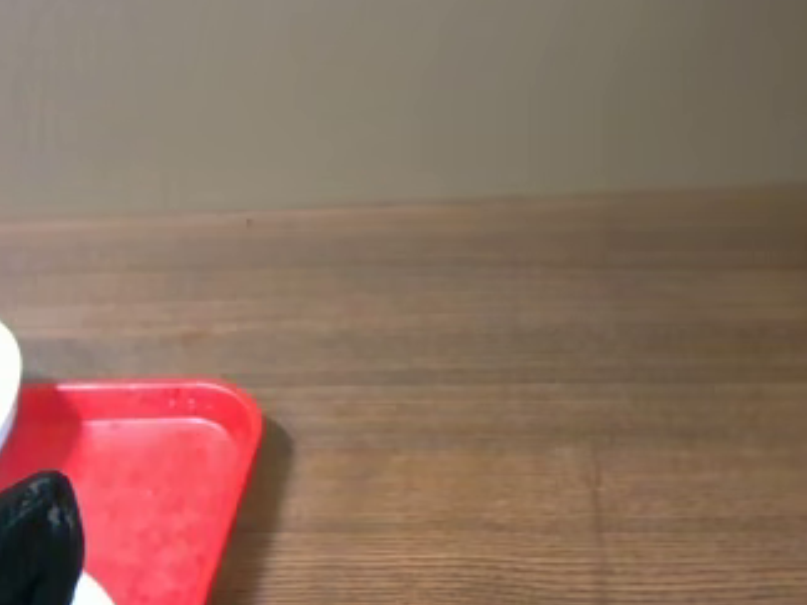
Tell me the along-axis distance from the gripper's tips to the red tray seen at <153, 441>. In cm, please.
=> 23.3 centimeters.
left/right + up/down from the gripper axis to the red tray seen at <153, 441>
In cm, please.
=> Left 15.2 centimeters, down 18.7 centimeters.
